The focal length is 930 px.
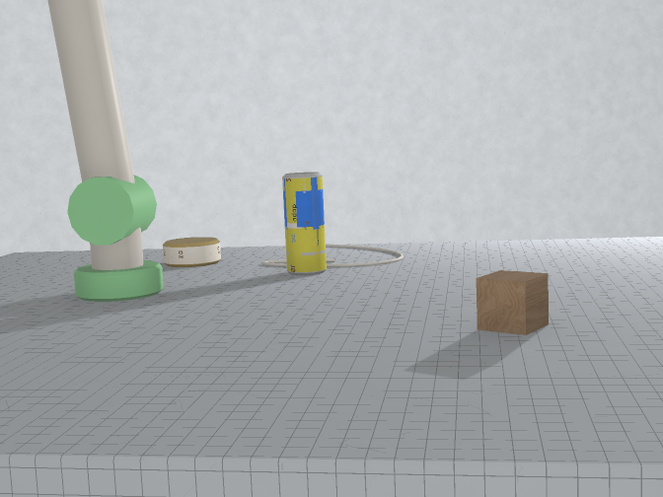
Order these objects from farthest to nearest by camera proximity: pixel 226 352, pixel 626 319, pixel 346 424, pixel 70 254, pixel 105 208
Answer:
pixel 70 254
pixel 105 208
pixel 626 319
pixel 226 352
pixel 346 424

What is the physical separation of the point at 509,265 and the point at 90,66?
23.21 inches

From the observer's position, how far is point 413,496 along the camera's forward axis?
540 millimetres

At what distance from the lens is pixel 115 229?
3.571 ft

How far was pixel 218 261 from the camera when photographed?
1.380 m

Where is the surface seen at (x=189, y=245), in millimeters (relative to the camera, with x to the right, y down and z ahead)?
(-205, -5, 1340)

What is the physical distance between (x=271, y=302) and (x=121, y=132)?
0.917ft

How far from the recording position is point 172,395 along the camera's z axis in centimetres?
69.1

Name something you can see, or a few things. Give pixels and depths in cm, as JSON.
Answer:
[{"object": "can", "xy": [304, 223], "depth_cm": 121.2}, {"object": "cube", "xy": [512, 302], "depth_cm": 84.0}]

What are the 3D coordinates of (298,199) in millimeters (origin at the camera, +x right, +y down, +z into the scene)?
(-43, -64, 1208)

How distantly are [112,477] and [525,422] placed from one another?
0.860ft

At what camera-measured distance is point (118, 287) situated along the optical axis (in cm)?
109.1

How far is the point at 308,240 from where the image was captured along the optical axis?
1.215 m

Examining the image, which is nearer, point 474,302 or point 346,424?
point 346,424

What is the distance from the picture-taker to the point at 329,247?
1.503 m

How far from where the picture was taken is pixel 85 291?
1.100m

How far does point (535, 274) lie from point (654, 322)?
0.119 meters

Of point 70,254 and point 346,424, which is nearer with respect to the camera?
point 346,424
